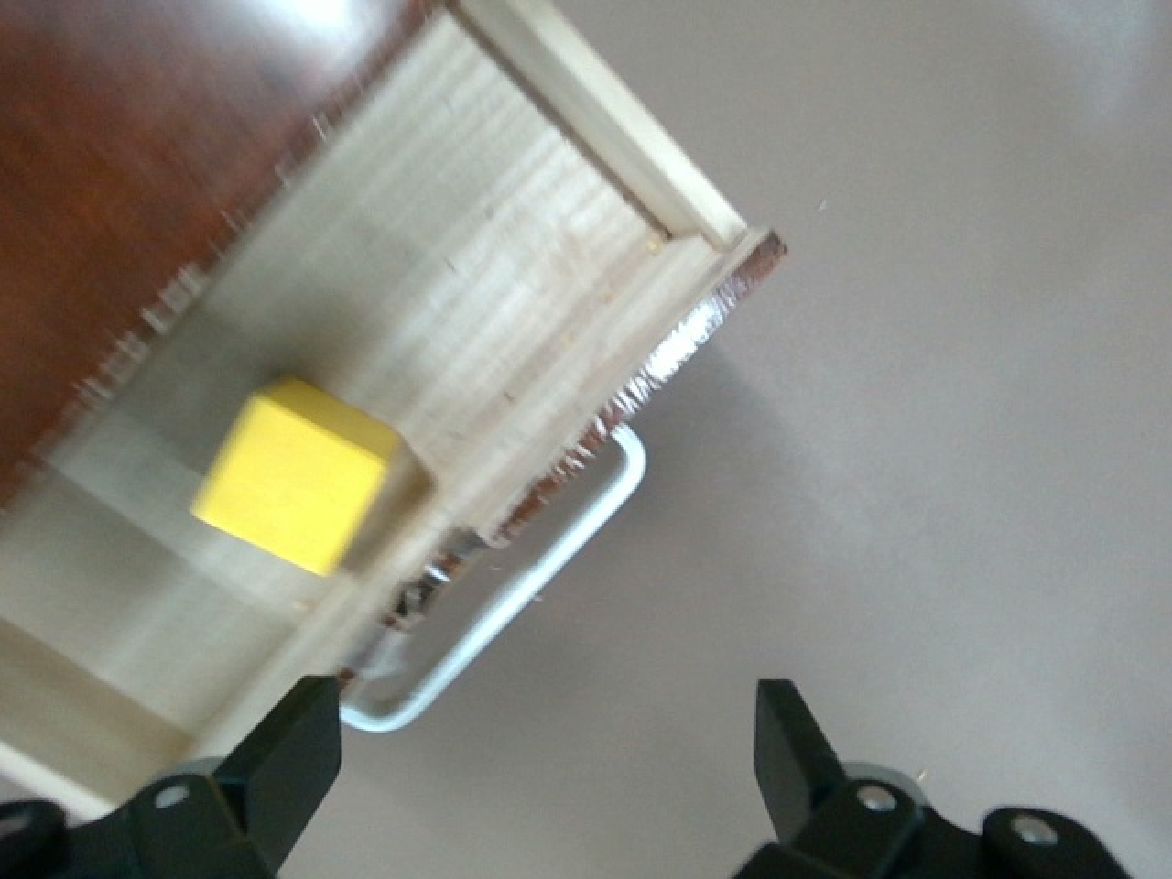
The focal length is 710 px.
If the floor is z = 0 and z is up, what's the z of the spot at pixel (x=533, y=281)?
about 12.0 cm
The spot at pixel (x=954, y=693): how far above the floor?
about 0.0 cm
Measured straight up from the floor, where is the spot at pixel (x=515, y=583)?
about 14.5 cm
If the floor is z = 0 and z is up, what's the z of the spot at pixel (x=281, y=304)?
about 12.4 cm
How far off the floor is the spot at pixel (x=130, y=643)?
about 12.5 cm
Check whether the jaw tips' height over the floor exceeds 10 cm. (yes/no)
yes
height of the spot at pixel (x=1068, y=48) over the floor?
about 0.0 cm
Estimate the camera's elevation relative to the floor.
about 41.6 cm
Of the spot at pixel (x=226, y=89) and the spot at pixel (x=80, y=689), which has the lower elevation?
the spot at pixel (x=80, y=689)
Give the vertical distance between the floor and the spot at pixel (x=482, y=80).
about 12.7 cm
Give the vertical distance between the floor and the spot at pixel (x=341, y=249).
about 12.4 cm
